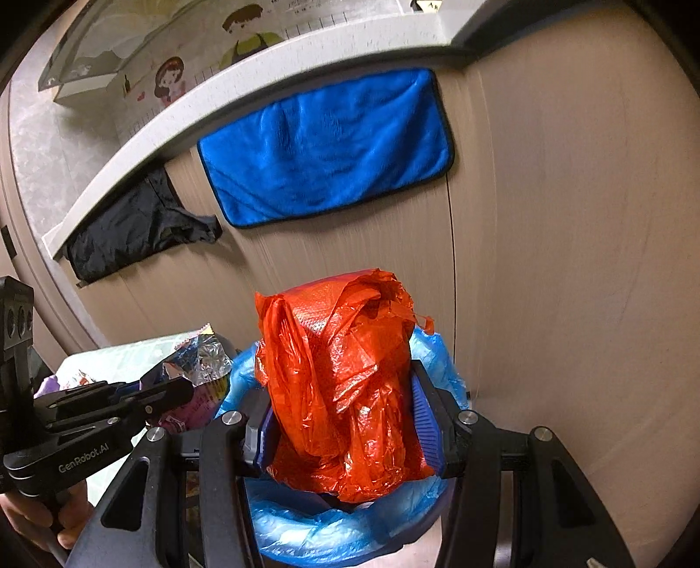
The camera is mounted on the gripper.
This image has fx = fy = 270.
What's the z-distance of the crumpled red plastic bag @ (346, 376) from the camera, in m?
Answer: 0.088
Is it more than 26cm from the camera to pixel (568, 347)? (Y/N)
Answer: N
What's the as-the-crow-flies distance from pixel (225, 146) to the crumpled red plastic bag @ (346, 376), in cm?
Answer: 37.4
